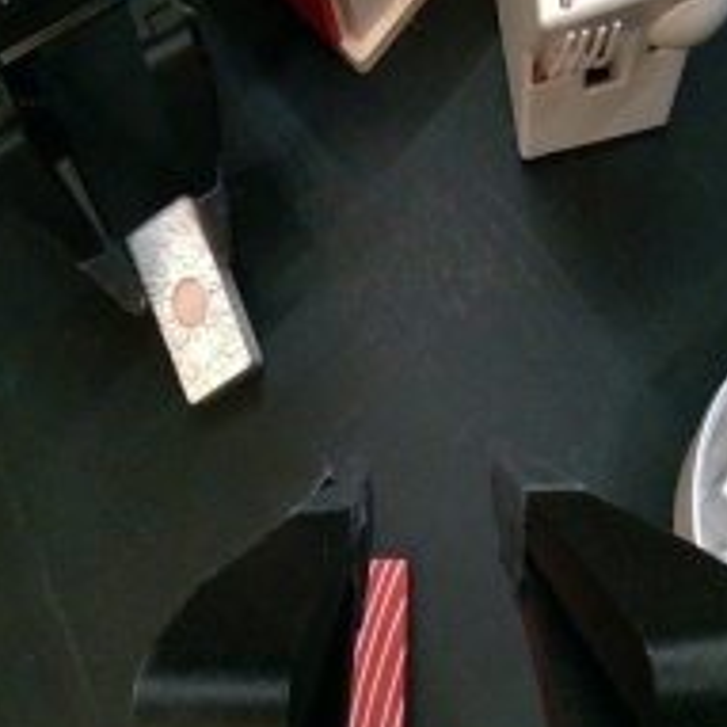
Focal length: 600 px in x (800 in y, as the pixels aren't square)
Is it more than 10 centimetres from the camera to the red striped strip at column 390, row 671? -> Yes
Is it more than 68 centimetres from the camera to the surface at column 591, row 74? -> No
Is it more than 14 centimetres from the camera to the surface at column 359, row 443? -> Yes
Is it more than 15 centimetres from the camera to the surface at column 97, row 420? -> Yes
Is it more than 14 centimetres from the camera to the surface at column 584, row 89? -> Yes
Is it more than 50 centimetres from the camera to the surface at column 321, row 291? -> No
